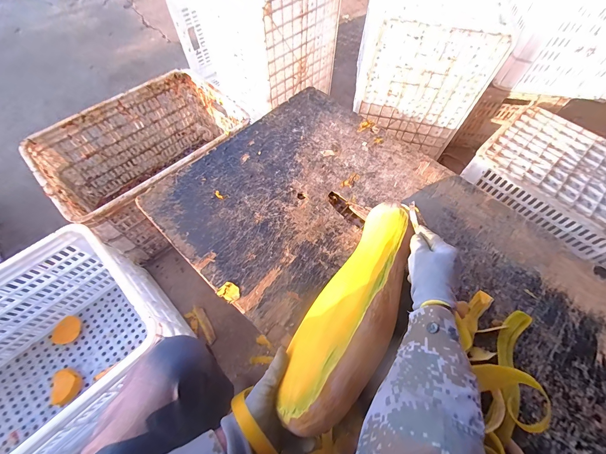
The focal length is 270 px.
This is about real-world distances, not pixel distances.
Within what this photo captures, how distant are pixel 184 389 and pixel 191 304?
512mm

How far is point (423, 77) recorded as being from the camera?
0.80 m

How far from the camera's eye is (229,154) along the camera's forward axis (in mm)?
715

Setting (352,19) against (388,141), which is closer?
(388,141)

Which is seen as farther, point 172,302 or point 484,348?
point 172,302

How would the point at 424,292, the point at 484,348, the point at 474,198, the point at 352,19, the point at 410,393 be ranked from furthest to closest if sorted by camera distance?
the point at 352,19 → the point at 474,198 → the point at 484,348 → the point at 424,292 → the point at 410,393

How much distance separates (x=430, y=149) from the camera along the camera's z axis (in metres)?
1.01

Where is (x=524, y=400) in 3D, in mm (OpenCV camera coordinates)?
(383, 302, 473)

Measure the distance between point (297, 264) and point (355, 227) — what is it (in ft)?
0.53

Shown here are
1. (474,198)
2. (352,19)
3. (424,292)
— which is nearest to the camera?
(424,292)

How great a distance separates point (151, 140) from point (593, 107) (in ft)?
6.62

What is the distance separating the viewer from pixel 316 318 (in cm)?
41.9

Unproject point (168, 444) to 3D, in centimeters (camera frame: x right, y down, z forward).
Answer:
(-17.1, 27.7, 34.7)

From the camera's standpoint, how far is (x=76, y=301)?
780mm

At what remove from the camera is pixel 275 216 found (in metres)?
0.63

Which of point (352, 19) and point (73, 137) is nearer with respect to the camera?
point (73, 137)

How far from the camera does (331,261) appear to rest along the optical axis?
58.4 cm

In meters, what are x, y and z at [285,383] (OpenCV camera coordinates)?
(-0.025, 0.219, 0.382)

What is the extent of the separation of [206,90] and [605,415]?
119.4 centimetres

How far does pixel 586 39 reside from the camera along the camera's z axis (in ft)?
2.58

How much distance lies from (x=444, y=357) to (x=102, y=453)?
0.43 m

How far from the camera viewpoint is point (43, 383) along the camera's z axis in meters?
0.75

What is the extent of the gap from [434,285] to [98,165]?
3.385ft
